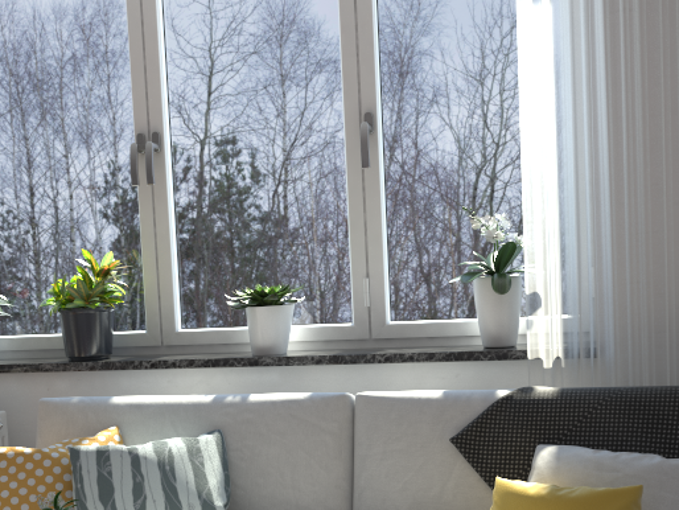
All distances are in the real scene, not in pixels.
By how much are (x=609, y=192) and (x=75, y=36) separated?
1.98 meters

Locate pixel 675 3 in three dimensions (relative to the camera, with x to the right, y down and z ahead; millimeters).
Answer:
(933, -693, 3384)

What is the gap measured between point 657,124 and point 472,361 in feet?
2.86

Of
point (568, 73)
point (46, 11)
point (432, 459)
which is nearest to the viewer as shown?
point (432, 459)

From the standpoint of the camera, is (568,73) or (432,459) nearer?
(432,459)

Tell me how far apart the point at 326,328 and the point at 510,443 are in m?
0.96

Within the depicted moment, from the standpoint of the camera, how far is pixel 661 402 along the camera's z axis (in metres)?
3.15

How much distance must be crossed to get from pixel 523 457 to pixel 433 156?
116 centimetres

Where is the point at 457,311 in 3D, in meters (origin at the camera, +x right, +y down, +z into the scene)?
(0.39, 0.19, 3.89)

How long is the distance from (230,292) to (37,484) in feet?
3.53

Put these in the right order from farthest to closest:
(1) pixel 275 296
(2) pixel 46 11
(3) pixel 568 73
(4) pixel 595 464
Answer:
(2) pixel 46 11 → (1) pixel 275 296 → (3) pixel 568 73 → (4) pixel 595 464

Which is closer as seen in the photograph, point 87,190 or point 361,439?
point 361,439

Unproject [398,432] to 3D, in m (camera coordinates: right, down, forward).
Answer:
(0.17, 0.50, 3.30)

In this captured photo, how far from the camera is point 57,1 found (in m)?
4.26

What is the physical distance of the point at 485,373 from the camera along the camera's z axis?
361 centimetres

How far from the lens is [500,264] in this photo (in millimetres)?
3673

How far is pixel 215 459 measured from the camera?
3.33 m

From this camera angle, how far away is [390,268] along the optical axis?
3.95 m

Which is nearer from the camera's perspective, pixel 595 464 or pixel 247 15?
pixel 595 464

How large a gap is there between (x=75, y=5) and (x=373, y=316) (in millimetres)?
1546

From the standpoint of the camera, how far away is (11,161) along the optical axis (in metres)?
4.32

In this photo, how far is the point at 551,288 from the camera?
3.49 metres

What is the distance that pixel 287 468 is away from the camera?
3.35 m
